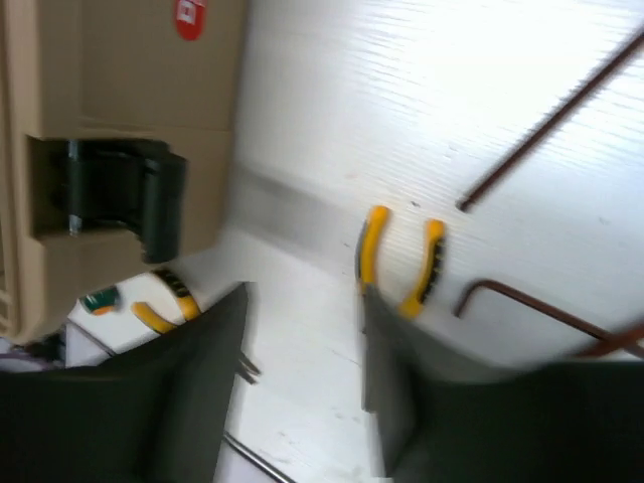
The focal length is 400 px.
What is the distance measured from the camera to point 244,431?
1.313ft

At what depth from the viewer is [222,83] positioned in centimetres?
29.8

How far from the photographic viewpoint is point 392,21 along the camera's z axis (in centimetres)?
25.4

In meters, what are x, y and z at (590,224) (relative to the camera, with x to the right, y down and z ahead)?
(0.156, -0.013, 0.228)

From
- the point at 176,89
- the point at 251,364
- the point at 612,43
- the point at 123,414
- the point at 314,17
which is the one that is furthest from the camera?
the point at 251,364

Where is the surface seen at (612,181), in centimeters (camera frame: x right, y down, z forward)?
(16.3, -3.7, 21.9)

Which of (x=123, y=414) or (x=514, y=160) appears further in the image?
(x=514, y=160)

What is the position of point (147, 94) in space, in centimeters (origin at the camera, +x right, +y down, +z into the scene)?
(-10.5, -9.2, 23.4)

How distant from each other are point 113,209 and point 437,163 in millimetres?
198

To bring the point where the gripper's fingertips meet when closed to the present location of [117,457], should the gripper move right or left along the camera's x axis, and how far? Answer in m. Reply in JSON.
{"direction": "left", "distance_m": 0.024}

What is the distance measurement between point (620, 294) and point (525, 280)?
5.0 centimetres

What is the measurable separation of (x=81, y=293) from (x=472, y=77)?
0.27 m

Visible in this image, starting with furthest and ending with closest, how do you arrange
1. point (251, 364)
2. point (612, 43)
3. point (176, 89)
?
point (251, 364) → point (176, 89) → point (612, 43)

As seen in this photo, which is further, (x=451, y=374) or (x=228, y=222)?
(x=228, y=222)

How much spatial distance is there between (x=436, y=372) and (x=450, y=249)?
0.21 m

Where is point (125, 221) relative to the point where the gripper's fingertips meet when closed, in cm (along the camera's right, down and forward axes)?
(-10.3, -3.1, 6.7)

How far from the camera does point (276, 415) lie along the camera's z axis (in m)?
0.37

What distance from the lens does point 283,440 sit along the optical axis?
37.7 cm

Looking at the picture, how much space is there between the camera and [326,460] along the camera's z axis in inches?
14.09

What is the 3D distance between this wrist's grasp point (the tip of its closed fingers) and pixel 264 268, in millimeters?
200

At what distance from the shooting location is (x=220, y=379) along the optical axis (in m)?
0.10

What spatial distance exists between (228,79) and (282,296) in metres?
0.18

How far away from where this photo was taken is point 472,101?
24.3cm

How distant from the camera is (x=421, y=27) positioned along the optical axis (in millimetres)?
247

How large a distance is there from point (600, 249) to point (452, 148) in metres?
0.10

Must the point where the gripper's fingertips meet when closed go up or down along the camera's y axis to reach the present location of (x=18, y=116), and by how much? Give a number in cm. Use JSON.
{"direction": "up", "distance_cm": 7.4}

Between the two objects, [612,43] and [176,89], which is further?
[176,89]
